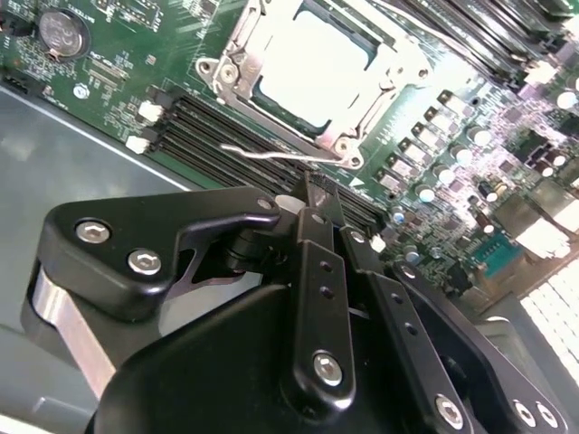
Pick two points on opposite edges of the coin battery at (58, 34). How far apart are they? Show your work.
Actual size ≈ 2.4 cm
Edge pixels: (38, 34), (89, 34)
Size in the image = 89 - 38 = 51 px
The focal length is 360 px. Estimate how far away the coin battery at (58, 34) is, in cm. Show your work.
Depth = focal length * actual size / size in the image = 360 * 2.4 / 51 = 16.9 cm
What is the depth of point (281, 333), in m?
0.08
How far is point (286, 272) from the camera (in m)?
0.10
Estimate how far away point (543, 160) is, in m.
0.19
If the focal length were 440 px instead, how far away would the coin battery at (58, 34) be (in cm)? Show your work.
Depth = focal length * actual size / size in the image = 440 * 2.4 / 51 = 20.7 cm
